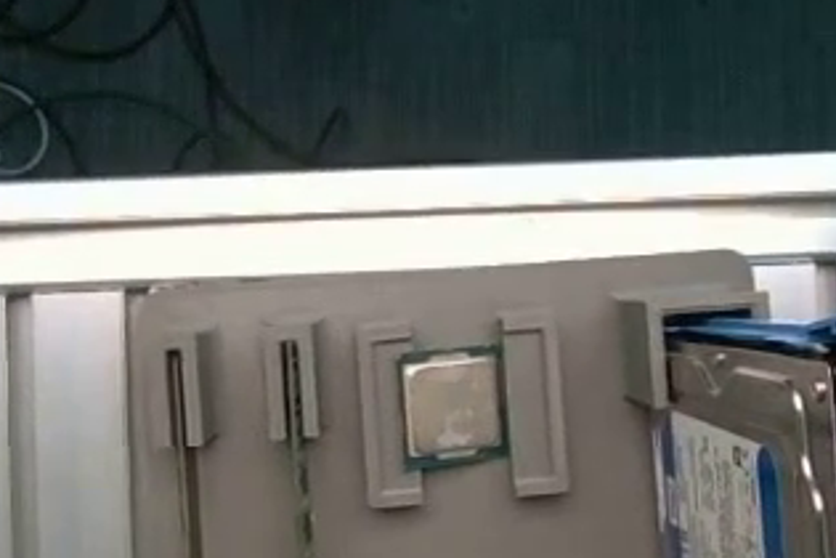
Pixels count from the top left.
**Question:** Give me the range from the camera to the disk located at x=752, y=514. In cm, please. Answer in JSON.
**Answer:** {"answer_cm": 25.3}

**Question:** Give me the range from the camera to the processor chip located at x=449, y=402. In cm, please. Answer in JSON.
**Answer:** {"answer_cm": 33.9}

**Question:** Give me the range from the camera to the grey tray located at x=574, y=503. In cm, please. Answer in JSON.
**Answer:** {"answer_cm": 34.8}

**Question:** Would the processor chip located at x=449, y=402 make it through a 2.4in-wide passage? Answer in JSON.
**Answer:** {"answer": true}

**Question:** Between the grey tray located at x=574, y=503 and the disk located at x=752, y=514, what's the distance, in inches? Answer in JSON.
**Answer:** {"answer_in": 4.0}

